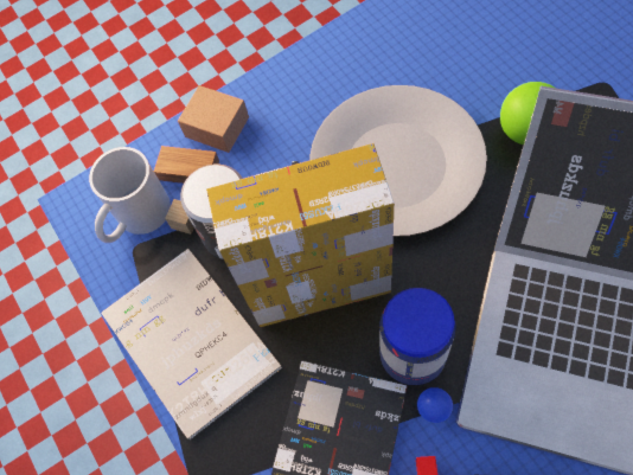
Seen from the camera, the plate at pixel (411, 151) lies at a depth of 0.88m.
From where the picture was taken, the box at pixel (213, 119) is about 0.88m away.
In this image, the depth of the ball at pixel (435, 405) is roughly 0.71m.
